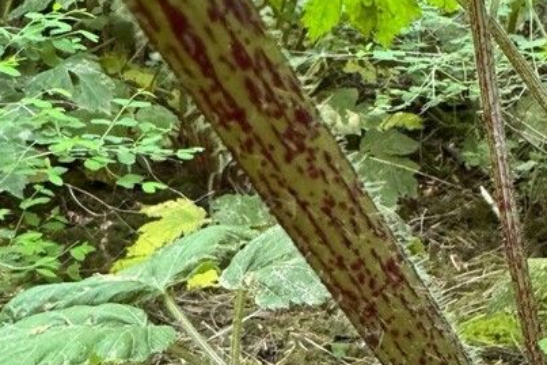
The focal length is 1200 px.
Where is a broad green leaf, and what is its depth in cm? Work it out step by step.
Position in the image: (137, 274)
Opposite edges: (2, 315), (251, 236)
Span in the image = √((251 − 2)² + (315 − 236)²) = 261 px
Real span ≈ 25.5 cm
Distance from the camera = focal length × real span ÷ span in the image = 1200 × 25.5 ÷ 261 = 117.2 cm
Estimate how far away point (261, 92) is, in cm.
58.3
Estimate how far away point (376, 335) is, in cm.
65.2
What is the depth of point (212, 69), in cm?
57.2
